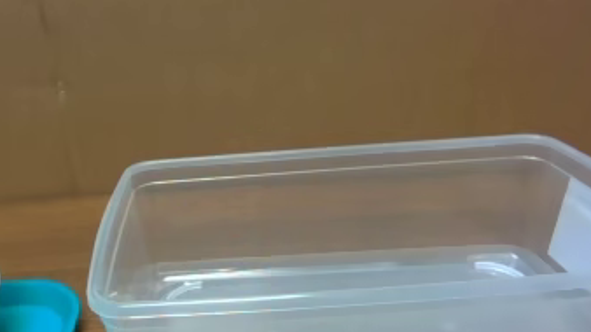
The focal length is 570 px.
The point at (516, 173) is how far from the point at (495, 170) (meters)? 0.016 metres
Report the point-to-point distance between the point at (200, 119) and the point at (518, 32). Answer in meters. 0.334 metres
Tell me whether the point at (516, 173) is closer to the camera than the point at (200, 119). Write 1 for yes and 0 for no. 1
